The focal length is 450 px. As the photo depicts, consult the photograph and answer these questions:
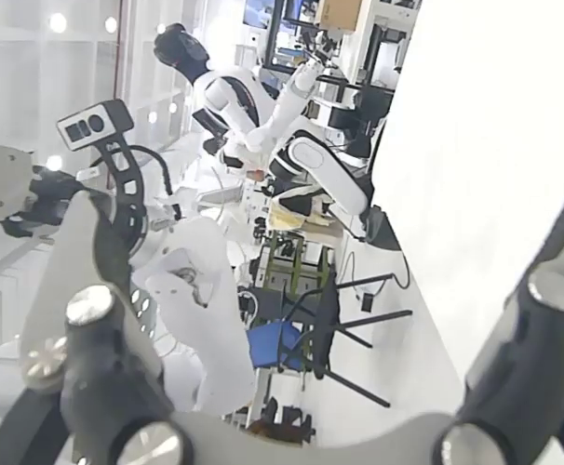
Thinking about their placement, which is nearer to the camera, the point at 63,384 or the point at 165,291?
the point at 63,384

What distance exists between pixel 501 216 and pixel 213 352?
42.9 centimetres

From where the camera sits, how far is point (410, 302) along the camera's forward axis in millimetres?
2273

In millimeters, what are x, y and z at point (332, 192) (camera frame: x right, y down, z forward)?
(287, -223, 2083)

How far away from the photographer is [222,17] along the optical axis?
521.9 centimetres

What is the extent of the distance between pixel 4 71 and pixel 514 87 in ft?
15.810

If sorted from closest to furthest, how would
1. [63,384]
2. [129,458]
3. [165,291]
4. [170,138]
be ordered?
[129,458] → [63,384] → [165,291] → [170,138]

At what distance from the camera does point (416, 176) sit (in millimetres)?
484

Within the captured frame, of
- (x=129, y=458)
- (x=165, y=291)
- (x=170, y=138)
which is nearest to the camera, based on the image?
(x=129, y=458)

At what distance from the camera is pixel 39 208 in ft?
1.202

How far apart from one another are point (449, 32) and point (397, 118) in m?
0.178

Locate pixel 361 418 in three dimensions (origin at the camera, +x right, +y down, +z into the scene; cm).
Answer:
(55.0, 114.4, 279.8)

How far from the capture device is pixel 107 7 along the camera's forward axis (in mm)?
4998

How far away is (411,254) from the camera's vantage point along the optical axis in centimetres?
45.1

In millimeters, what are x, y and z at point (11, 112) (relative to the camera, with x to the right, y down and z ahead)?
(-2562, -1202, 4214)

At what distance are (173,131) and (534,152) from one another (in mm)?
6342

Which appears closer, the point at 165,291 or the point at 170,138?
the point at 165,291

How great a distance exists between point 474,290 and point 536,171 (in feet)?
0.327

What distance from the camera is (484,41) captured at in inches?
13.65

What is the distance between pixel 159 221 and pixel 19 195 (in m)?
0.136

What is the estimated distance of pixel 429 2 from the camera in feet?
1.731

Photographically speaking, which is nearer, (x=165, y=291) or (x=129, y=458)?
(x=129, y=458)

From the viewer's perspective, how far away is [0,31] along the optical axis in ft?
12.442
